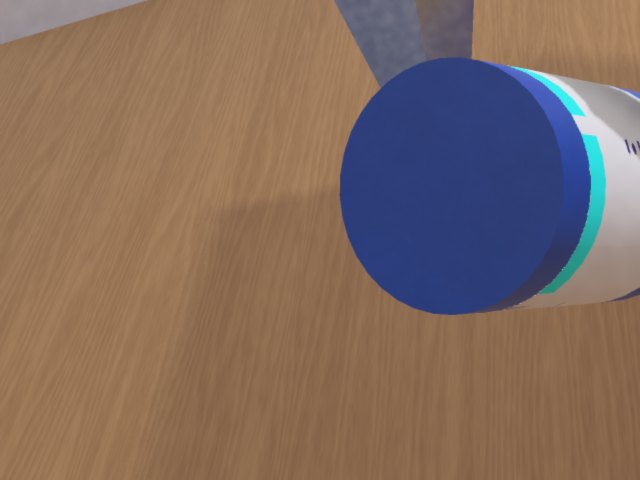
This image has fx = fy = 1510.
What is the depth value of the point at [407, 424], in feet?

6.8

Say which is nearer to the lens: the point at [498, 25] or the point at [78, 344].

point at [78, 344]

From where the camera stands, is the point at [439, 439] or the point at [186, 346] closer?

point at [439, 439]

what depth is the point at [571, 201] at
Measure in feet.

1.2

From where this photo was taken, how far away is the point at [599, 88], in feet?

1.4

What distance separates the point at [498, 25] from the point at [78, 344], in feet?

3.7

